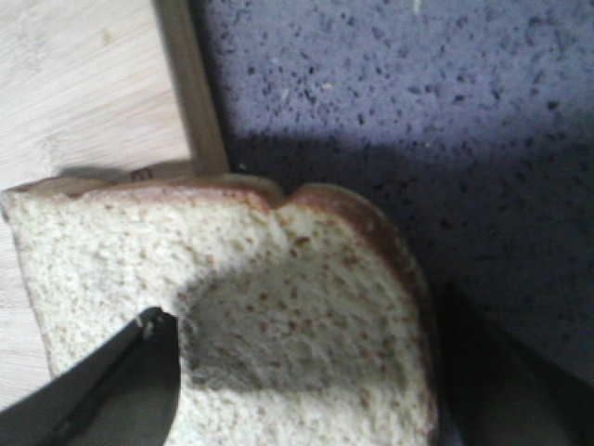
**State whether the bread lies to the right or left of the wooden cutting board at (96, 104) as seen in the image.
1) left 2) right**
2)

**Toward the wooden cutting board at (96, 104), does the bread need to move up or down in the image?
1) up 2) down**
1)

